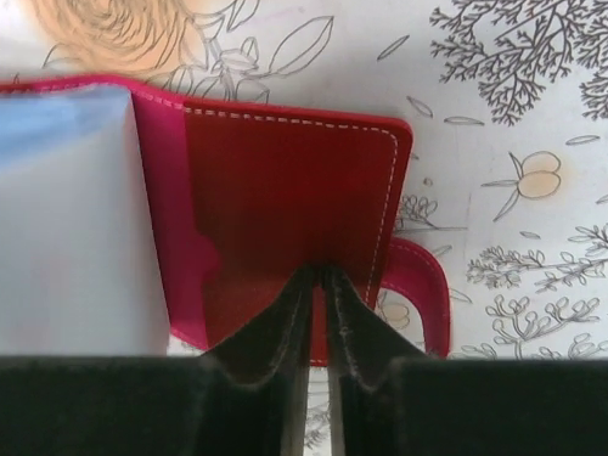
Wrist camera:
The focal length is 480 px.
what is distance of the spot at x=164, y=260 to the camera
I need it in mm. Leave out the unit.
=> 156
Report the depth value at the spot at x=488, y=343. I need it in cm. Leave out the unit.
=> 17.1
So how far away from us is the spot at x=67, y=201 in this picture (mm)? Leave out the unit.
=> 118
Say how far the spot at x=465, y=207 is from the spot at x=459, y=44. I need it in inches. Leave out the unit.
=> 1.9
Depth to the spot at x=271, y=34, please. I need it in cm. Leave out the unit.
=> 11.5
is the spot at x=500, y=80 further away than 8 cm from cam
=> Yes
